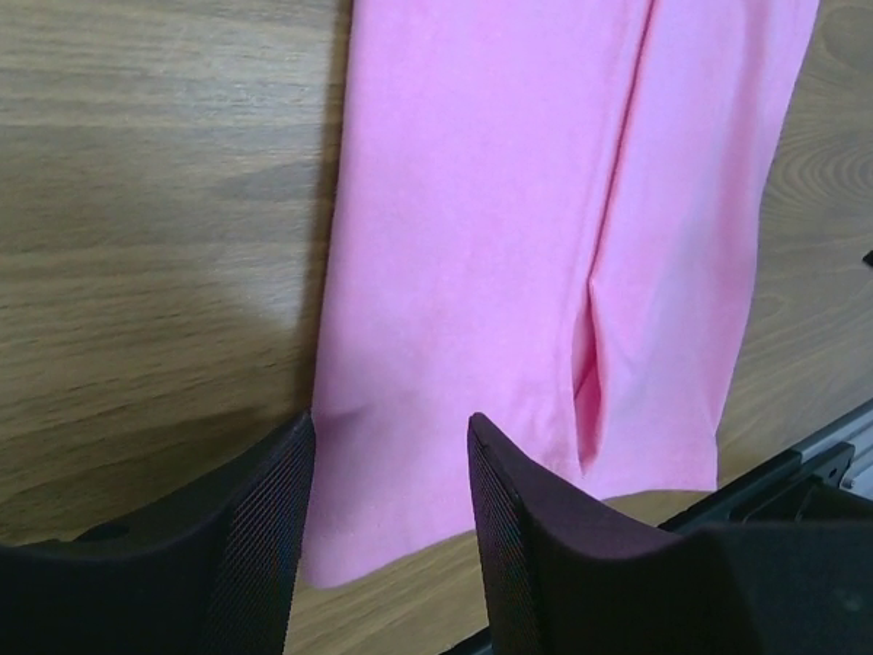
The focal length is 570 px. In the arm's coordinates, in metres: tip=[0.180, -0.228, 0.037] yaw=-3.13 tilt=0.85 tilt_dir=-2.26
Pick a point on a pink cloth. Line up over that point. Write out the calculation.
Pink cloth: at (555, 171)
Going straight down, the gripper lands at: (351, 409)
Gap right in the picture ≈ 0.080 m
Gap up in the picture ≈ 0.067 m
Picture right, in the arm's axes = (cos(yaw), sin(yaw)) = (cos(-3.13), sin(-3.13)) = (-1.000, -0.012)
Picture up, in the arm's axes = (-sin(yaw), cos(yaw)) = (0.012, -1.000)
Move = gap right × picture right + gap up × picture up = 0.080 × (-1.000, -0.012) + 0.067 × (0.012, -1.000) = (-0.079, -0.068) m
Goal = tip + move = (0.180, -0.228) + (-0.079, -0.068) = (0.101, -0.296) m
Length of the move = √((-0.079)² + (-0.068)²) = 0.104 m
Lined up before the move (within 0.02 m)? 0.104 ≥ 0.02, so no
